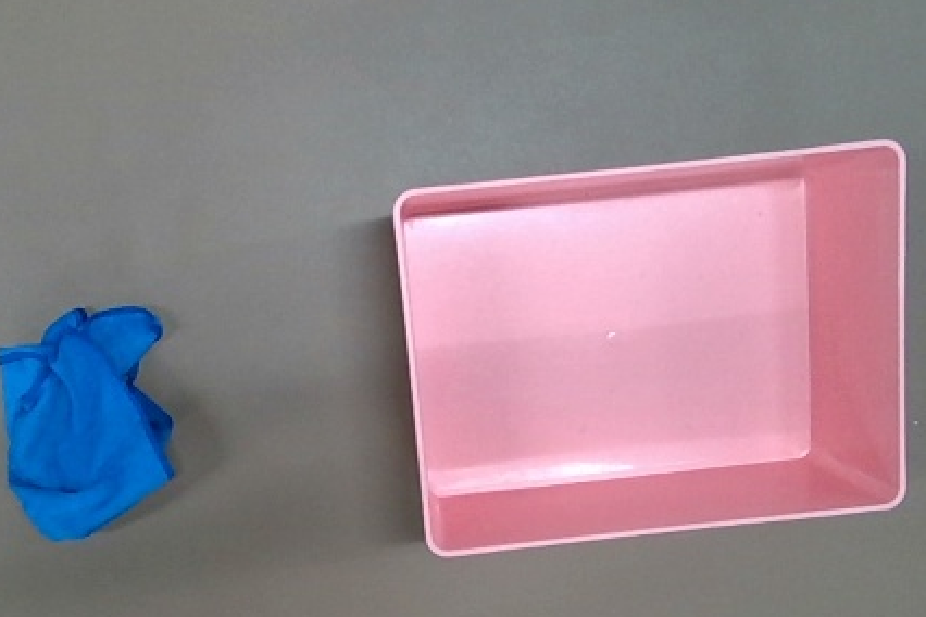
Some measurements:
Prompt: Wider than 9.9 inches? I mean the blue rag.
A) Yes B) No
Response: B

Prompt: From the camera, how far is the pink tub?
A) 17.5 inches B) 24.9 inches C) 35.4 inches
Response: B

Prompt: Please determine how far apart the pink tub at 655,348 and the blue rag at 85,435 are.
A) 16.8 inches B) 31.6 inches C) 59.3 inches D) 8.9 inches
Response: A

